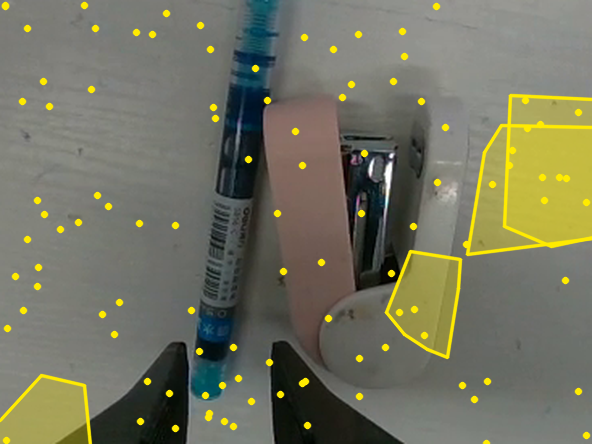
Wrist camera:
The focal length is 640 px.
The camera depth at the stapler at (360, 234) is 5.6 inches.
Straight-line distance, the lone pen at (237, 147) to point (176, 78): 0.9 inches.
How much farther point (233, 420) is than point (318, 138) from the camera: 2.0 inches.
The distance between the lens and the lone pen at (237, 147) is 5.8 inches.
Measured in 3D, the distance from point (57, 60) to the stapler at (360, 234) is 3.2 inches.
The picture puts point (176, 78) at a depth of 5.9 inches.
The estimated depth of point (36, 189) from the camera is 6.3 inches.
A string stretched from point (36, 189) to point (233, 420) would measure 3.4 inches.
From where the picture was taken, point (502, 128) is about 6.1 inches away.
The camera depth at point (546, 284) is 6.6 inches.
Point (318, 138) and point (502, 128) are 1.9 inches apart.
